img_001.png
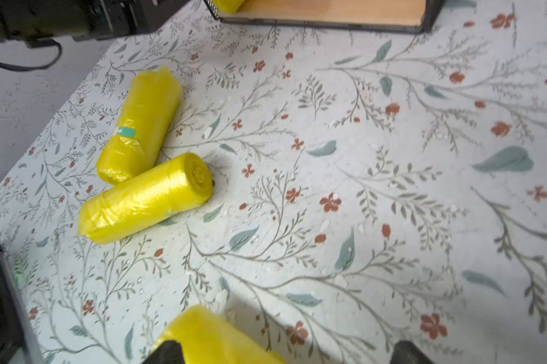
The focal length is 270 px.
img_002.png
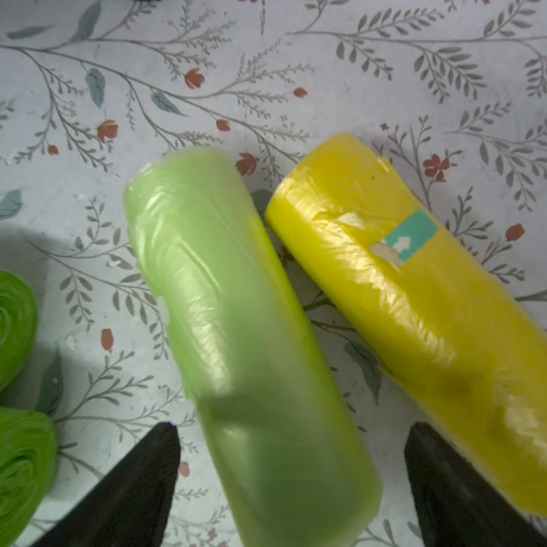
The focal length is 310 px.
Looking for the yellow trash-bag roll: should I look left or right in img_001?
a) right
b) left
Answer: b
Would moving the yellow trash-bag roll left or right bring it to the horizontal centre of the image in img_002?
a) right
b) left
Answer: b
